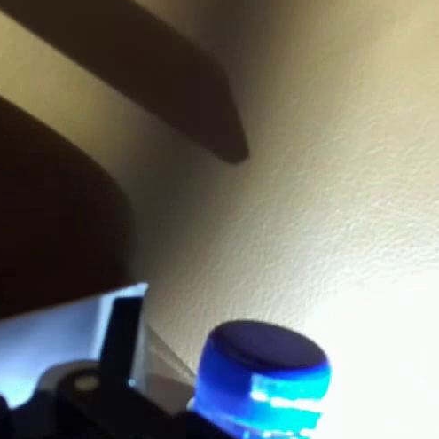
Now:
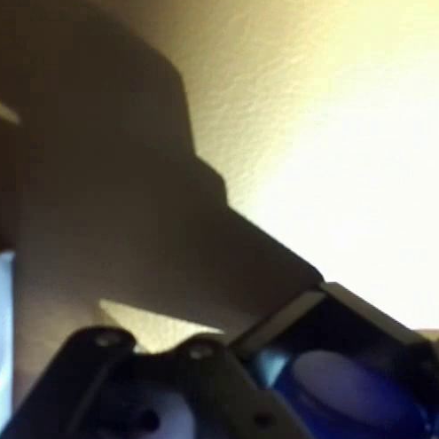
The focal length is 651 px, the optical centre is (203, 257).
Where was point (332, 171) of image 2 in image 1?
[360, 232]
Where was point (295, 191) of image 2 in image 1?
[328, 245]
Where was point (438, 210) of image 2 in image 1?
out of view
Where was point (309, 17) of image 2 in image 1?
[349, 108]
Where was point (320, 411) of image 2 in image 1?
moved
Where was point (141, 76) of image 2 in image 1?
[211, 142]
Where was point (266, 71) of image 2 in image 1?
[311, 147]
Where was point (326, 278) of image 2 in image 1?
hidden
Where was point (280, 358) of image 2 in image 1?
moved
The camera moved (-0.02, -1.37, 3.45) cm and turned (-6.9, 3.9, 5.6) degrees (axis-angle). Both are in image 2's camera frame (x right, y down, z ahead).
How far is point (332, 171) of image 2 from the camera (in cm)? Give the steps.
In image 1: (360, 232)
Lens distortion: small
With the camera's turn undone = (360, 232) rotated by (6.9, -3.9, -5.6) degrees = (309, 141)
Parallax in y = 141 - 171 = -30 px
Pixels from centre = 141 - 257 = -116 px
Depth = (focal length × move down - pixels from centre × move ahead) / parallax = (651 × (-1.37) - (-116) × 3.45) / (-30) = (-891.87 - (-400.2)) / (-30) = -491.67 / (-30) = 16.4 cm
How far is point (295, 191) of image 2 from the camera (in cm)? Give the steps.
In image 1: (328, 245)
Lens distortion: small
With the camera's turn undone = (328, 245) rotated by (6.9, -3.9, -5.6) degrees = (278, 157)
Parallax in y = 157 - 191 = -34 px
Pixels from centre = 157 - 257 = -100 px
Depth = (focal length × move down - pixels from centre × move ahead) / parallax = (651 × (-1.37) - (-100) × 3.45) / (-34) = (-891.87 - (-345)) / (-34) = -546.87 / (-34) = 16.1 cm
